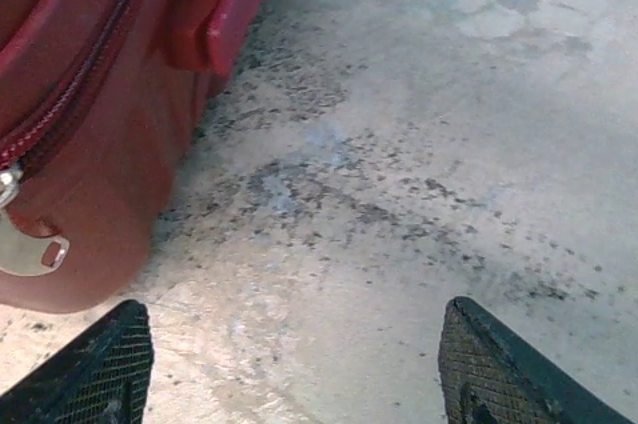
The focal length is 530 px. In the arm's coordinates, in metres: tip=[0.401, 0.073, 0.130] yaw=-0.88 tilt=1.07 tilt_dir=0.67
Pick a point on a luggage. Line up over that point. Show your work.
Luggage: pixel (54, 38)
Spot straight below the gripper: (281, 412)
Error right in the picture ≈ -0.052 m
Error up in the picture ≈ 0.055 m
Picture right, in the arm's axes = (cos(yaw), sin(yaw)) = (cos(-0.88), sin(-0.88)) = (0.637, -0.771)
Picture up, in the arm's axes = (-sin(yaw), cos(yaw)) = (0.771, 0.637)
Move = error right × picture right + error up × picture up = -0.052 × (0.637, -0.771) + 0.055 × (0.771, 0.637) = (0.009, 0.075) m
New position = tip + move = (0.401, 0.073) + (0.009, 0.075) = (0.410, 0.148) m
Length of the move = √(0.009² + 0.075²) = 0.076 m
Lined up before moving (within 0.02 m)? 0.076 ≥ 0.02, so no
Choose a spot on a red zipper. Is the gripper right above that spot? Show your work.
Red zipper: pixel (30, 144)
Spot straight below the gripper: (281, 412)
Error right in the picture ≈ -0.057 m
Error up in the picture ≈ 0.035 m
Picture right, in the arm's axes = (cos(yaw), sin(yaw)) = (cos(-0.88), sin(-0.88)) = (0.637, -0.771)
Picture up, in the arm's axes = (-sin(yaw), cos(yaw)) = (0.771, 0.637)
Move = error right × picture right + error up × picture up = -0.057 × (0.637, -0.771) + 0.035 × (0.771, 0.637) = (-0.009, 0.066) m
New position = tip + move = (0.401, 0.073) + (-0.009, 0.066) = (0.392, 0.139) m
Length of the move = √((-0.009)² + 0.066²) = 0.067 m
Lined up (within 0.02 m)? 0.067 ≥ 0.02, so no
